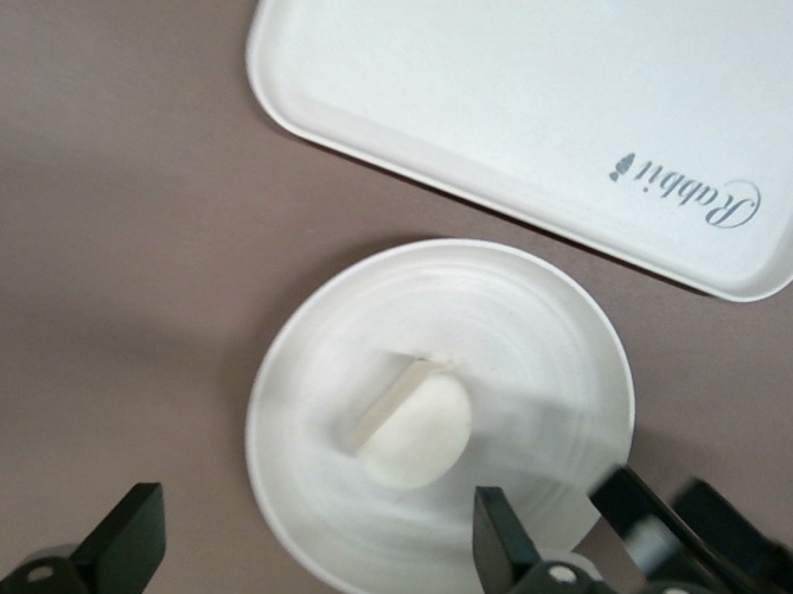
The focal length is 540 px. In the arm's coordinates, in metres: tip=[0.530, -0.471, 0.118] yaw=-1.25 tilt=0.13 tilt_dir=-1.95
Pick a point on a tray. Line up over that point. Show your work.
Tray: pixel (487, 130)
Going straight down, the gripper lands at: (309, 396)
Offset right in the picture: about 0.092 m
Offset up in the picture: about 0.133 m
Picture right, in the arm's axes = (cos(yaw), sin(yaw)) = (cos(-1.25), sin(-1.25)) = (0.315, -0.949)
Picture up, in the arm's axes = (-sin(yaw), cos(yaw)) = (0.949, 0.315)
Move = offset right * picture right + offset up * picture up = 0.092 * (0.315, -0.949) + 0.133 * (0.949, 0.315) = (0.155, -0.045) m
Target = tip + move = (0.530, -0.471) + (0.155, -0.045) = (0.685, -0.516) m
Length of the move = sqrt(0.155^2 + (-0.045)^2) = 0.161 m
Lined up to begin with (within 0.02 m)? 0.161 >= 0.02, so no
